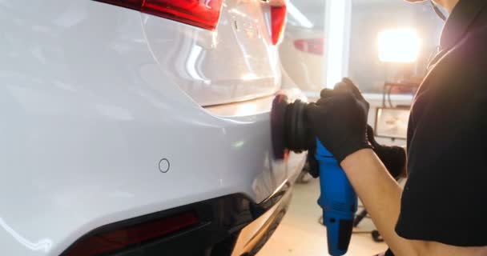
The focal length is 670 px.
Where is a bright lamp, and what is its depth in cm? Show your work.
Position in the image: (399, 46)
Endpoints: (379, 46), (420, 44)
Size in pixels = sqrt((420 - 379)^2 + (46 - 44)^2) = 41 px
Actual size ≈ 23.8 cm
Distance from the camera = focal length * actual size / size in pixels = 670 * 23.8 / 41 = 388.9 cm
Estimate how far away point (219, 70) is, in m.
2.105
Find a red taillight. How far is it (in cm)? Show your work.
Position in the image: (277, 21)
Endpoints: (275, 44), (282, 1)
Size in pixels = sqrt((282 - 275)^2 + (44 - 1)^2) = 44 px
Actual size ≈ 15.9 cm
Distance from the camera = focal length * actual size / size in pixels = 670 * 15.9 / 44 = 242.1 cm
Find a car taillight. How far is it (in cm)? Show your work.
Position in the image: (310, 46)
Endpoints: (294, 43), (322, 47)
Size in pixels = sqrt((322 - 294)^2 + (47 - 43)^2) = 28 px
Actual size ≈ 20.4 cm
Distance from the camera = focal length * actual size / size in pixels = 670 * 20.4 / 28 = 488.1 cm
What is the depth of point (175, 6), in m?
1.995
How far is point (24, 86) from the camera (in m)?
1.850
